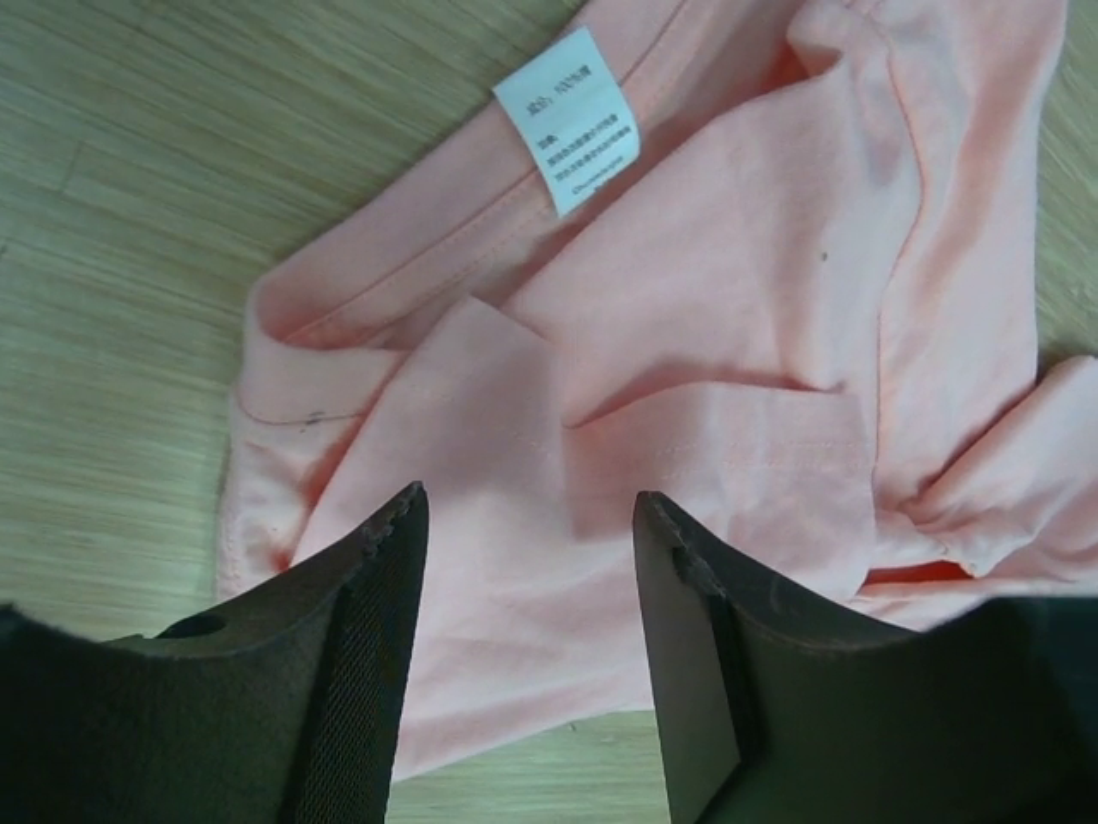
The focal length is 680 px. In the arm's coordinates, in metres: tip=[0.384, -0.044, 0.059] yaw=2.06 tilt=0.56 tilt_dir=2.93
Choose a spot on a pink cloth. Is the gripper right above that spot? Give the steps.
Pink cloth: at (776, 333)
Where the gripper would land: (490, 436)
Offset right in the picture ≈ 0.092 m
Offset up in the picture ≈ 0.015 m
Picture right, in the arm's axes = (cos(yaw), sin(yaw)) = (cos(2.06), sin(2.06)) = (-0.470, 0.883)
Picture up, in the arm's axes = (-sin(yaw), cos(yaw)) = (-0.883, -0.470)
Move = offset right · picture right + offset up · picture up = 0.092 · (-0.470, 0.883) + 0.015 · (-0.883, -0.470) = (-0.056, 0.074) m
Target = tip + move = (0.384, -0.044) + (-0.056, 0.074) = (0.328, 0.030) m
Distance to move = √((-0.056)² + 0.074²) = 0.093 m
Lined up (within 0.02 m)? 0.093 ≥ 0.02, so no
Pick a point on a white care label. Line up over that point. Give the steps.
White care label: at (567, 103)
Where the gripper would land: (490, 436)
Offset right in the picture ≈ 0.021 m
Offset up in the picture ≈ 0.078 m
Picture right, in the arm's axes = (cos(yaw), sin(yaw)) = (cos(2.06), sin(2.06)) = (-0.470, 0.883)
Picture up, in the arm's axes = (-sin(yaw), cos(yaw)) = (-0.883, -0.470)
Move = offset right · picture right + offset up · picture up = 0.021 · (-0.470, 0.883) + 0.078 · (-0.883, -0.470) = (-0.079, -0.018) m
Target = tip + move = (0.384, -0.044) + (-0.079, -0.018) = (0.305, -0.062) m
Distance to move = √((-0.079)² + (-0.018)²) = 0.081 m
Lined up already (within 0.02 m)? 0.081 ≥ 0.02, so no
